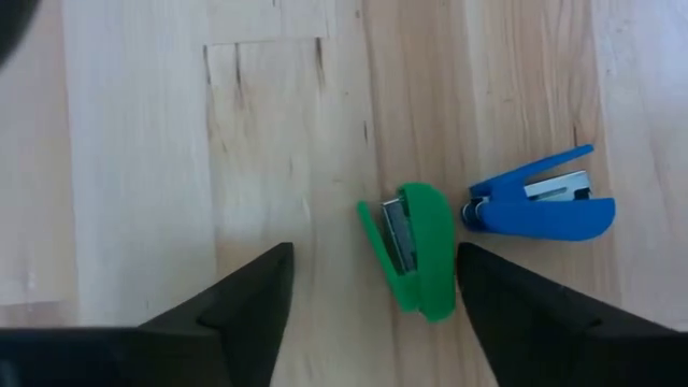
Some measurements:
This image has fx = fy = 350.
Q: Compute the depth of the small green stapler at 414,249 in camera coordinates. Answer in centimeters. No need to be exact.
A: Roughly 10cm
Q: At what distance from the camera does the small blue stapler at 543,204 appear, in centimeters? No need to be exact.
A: Roughly 10cm
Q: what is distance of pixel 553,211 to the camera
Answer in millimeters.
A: Roughly 99mm
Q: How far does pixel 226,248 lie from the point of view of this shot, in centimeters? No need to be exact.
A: Roughly 11cm
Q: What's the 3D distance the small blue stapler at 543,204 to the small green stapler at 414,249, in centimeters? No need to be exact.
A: Roughly 4cm
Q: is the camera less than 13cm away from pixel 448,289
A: Yes
